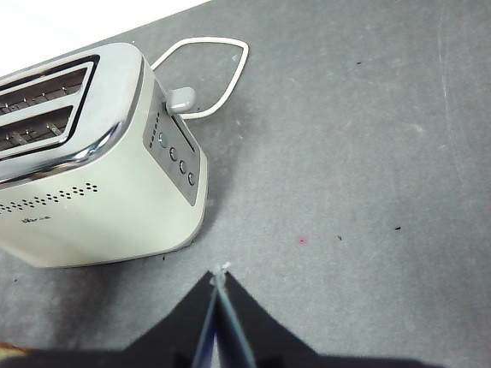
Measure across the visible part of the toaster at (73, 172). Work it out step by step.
Physical size: about 21.9 cm
Endpoints: (54, 61), (89, 264)
Apparent size = sqrt((89 - 54)^2 + (264 - 61)^2) = 206 px
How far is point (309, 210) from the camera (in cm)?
41.2
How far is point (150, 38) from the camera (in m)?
0.730
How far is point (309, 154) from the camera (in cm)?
45.1
